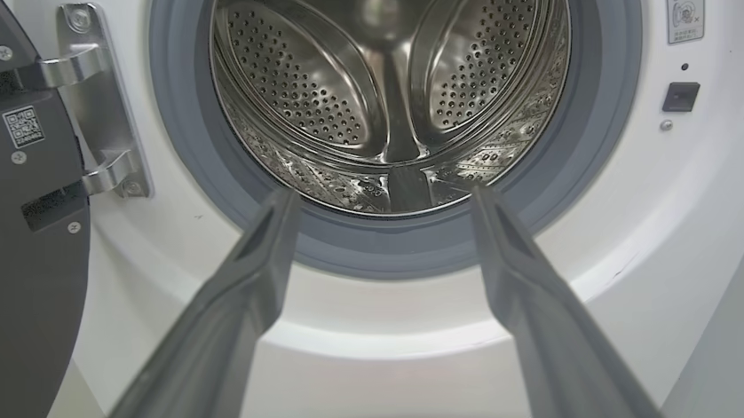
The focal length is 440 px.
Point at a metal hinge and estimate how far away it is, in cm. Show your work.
Pixel: (82, 76)
Edges: (56, 17), (105, 191)
Size in pixels = √((105 − 56)² + (191 − 17)²) = 181 px
Physical size ≈ 11.7 cm
Distance from the camera = focal length × physical size / size in pixels = 440 × 11.7 / 181 = 28.4 cm
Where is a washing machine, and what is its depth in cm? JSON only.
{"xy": [141, 43], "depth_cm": 28.9}
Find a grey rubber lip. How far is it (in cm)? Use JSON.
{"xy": [358, 247], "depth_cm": 39.3}
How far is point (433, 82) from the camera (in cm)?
72.3
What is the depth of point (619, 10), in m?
0.287
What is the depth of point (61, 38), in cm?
27.8
